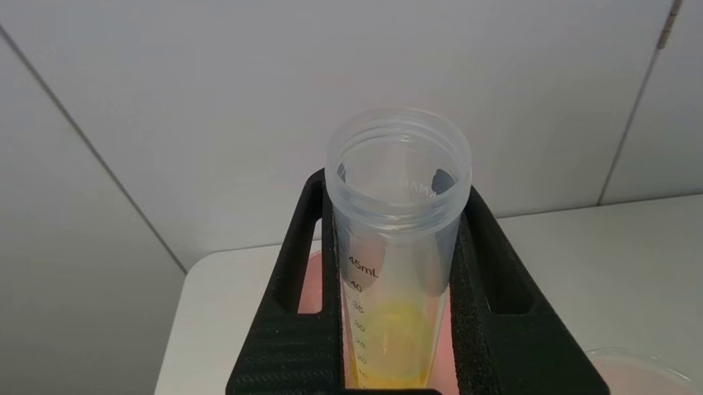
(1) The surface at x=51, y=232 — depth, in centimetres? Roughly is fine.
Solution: It's roughly 38 centimetres from the lens.
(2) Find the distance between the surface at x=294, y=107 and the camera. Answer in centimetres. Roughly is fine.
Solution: That's 30 centimetres.
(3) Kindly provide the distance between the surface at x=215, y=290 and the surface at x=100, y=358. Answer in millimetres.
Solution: Somewhere around 310 millimetres.
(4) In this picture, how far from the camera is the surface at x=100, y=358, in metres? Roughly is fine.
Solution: Looks like 0.57 metres.
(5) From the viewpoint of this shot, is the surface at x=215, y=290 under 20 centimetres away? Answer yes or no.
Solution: no
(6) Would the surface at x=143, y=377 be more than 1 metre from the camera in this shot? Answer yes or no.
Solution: no
